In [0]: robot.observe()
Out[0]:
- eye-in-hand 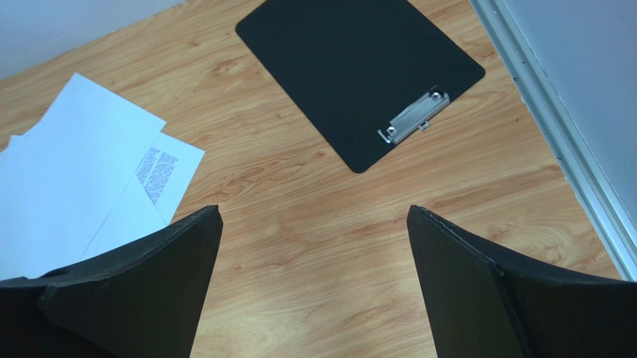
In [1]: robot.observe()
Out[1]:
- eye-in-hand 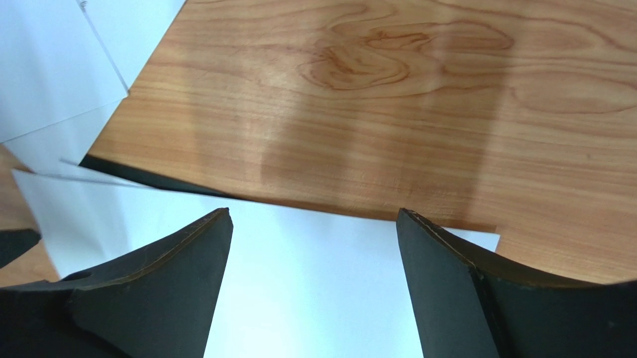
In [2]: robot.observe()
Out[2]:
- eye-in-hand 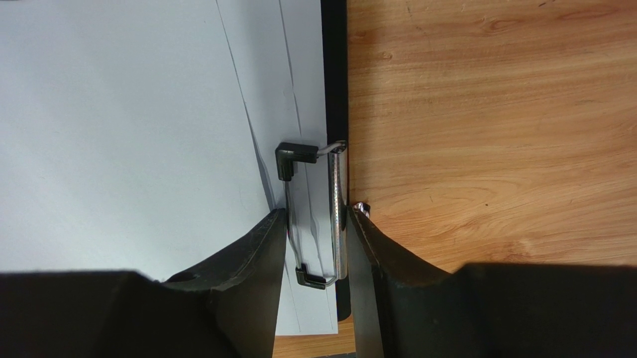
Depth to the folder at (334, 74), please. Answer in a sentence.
It's roughly 108 millimetres from the lens.
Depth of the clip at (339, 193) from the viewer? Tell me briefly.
Approximately 138 millimetres.
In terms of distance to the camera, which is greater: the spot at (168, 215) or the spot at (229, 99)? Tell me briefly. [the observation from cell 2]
The spot at (168, 215).
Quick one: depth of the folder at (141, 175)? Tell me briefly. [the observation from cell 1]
Looks like 189 millimetres.
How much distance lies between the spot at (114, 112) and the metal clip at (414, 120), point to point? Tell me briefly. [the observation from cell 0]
approx 450 millimetres
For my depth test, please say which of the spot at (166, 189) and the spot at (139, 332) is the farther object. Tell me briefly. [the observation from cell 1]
Farther: the spot at (166, 189)
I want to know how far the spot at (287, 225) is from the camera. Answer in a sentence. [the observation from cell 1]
It's roughly 181 millimetres from the lens.
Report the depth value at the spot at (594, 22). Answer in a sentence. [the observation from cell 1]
I'd estimate 108 millimetres.
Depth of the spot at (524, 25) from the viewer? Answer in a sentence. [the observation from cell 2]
It's roughly 103 millimetres from the lens.
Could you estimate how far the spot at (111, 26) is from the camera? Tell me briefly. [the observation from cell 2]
94 millimetres or so.
